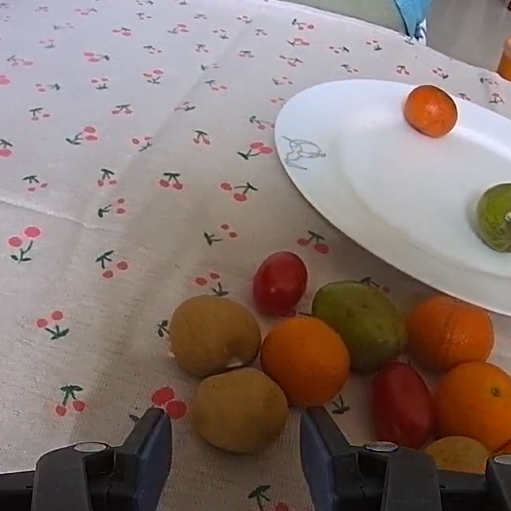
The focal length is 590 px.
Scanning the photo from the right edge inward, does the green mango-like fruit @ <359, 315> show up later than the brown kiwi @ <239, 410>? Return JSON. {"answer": "no"}
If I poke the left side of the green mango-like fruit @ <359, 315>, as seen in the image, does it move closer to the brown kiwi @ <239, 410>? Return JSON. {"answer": "no"}
